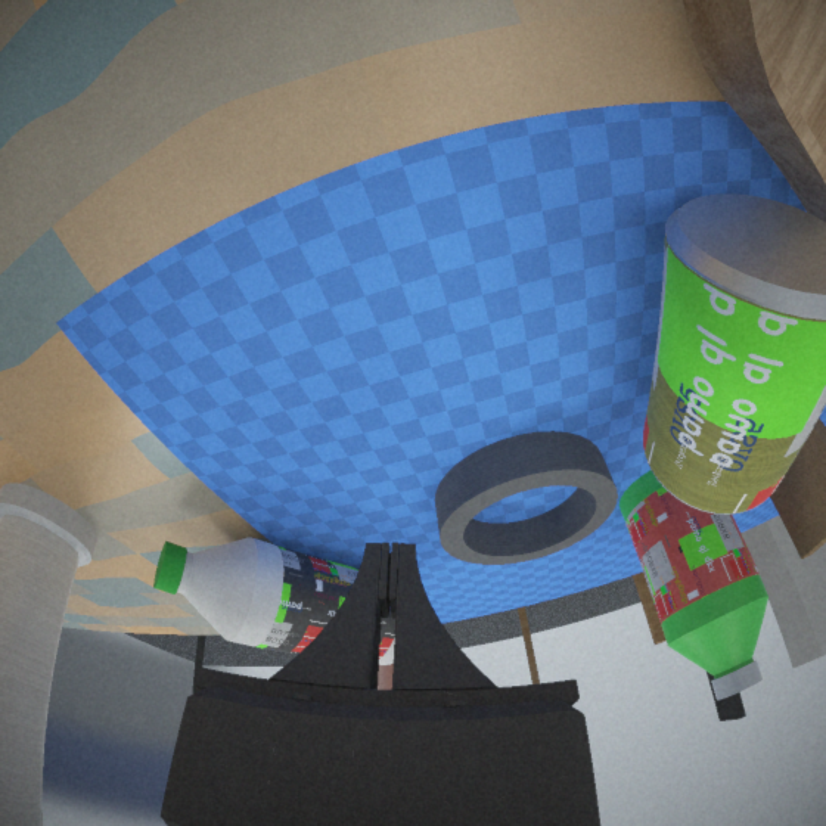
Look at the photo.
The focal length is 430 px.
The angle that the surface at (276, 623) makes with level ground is 44 deg.
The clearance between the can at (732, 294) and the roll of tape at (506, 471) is 1.0 in.
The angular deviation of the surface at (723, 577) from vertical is 0 deg.
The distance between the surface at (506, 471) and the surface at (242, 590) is 6.1 in.
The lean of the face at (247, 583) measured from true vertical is 11 deg.
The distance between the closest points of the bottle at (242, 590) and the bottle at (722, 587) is 6.1 in.
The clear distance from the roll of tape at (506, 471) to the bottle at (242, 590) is 2.4 in.
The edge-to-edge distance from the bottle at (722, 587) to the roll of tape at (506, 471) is 1.1 in.
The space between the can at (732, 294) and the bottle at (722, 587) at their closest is 2.5 in.
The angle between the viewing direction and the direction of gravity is 46 deg.
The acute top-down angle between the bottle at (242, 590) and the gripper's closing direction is 41 deg.
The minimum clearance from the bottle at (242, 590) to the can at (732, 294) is 7.3 in.
